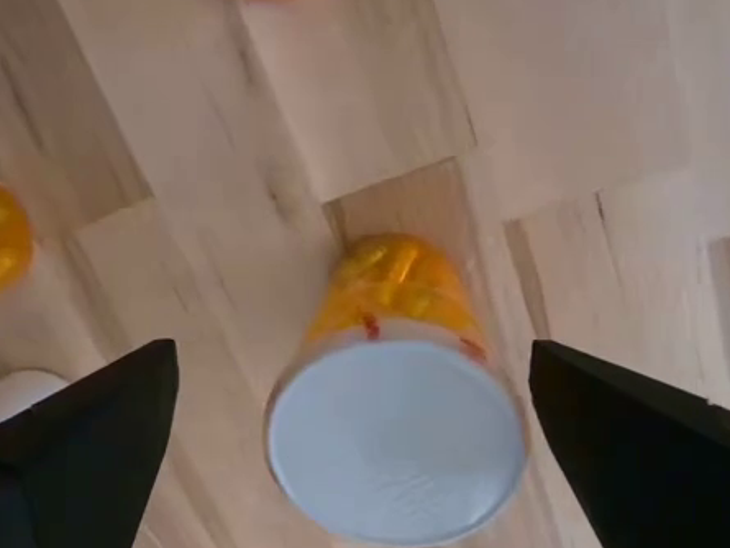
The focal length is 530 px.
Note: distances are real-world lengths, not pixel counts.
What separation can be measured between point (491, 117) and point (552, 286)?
4.9cm

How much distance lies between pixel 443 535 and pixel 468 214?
0.079 m

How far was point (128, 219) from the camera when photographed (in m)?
0.150

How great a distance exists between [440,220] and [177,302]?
0.082 metres

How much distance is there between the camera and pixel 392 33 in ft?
0.423

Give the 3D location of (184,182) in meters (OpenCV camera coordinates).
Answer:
(-0.051, -0.026, 0.145)

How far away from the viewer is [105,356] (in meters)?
0.168

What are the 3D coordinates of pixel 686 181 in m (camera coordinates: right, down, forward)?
(0.079, -0.023, 0.139)

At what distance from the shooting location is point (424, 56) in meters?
0.131

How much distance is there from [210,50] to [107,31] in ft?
0.092

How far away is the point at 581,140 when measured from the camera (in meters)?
0.137

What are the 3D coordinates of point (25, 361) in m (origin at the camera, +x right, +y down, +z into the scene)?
(-0.116, 0.030, 0.171)

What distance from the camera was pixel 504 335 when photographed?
15.8cm

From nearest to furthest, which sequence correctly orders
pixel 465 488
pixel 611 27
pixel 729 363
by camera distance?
1. pixel 465 488
2. pixel 611 27
3. pixel 729 363

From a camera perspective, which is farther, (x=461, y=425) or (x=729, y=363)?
(x=729, y=363)

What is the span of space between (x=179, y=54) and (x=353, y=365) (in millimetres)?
96

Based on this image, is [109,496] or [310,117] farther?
[310,117]

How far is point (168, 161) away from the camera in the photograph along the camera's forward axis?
14.3 cm

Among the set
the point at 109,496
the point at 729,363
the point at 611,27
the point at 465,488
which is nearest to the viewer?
the point at 109,496

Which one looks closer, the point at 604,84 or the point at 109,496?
the point at 109,496

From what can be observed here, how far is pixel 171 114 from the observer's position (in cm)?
13.8

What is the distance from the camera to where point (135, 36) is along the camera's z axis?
13.1cm

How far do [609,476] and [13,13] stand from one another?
170 millimetres
